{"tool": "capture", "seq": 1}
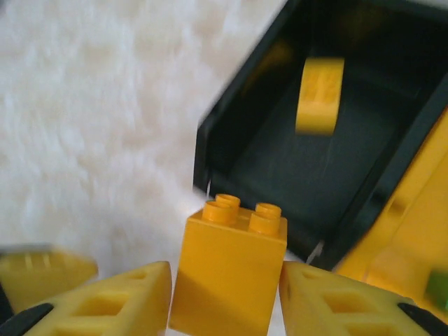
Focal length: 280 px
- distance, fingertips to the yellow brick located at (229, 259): 0.5 inches.
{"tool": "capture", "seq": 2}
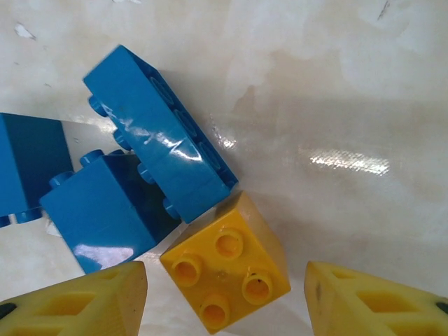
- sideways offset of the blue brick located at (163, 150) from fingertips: 0.9 inches left.
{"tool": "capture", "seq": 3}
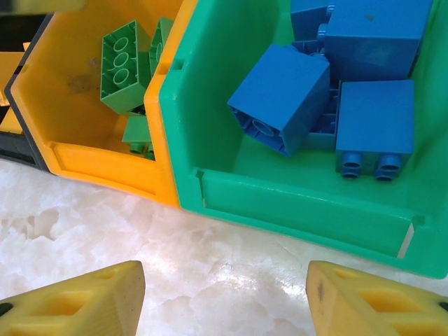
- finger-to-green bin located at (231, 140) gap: 3.7 inches.
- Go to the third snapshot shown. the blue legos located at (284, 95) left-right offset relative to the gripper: 1.0 inches right.
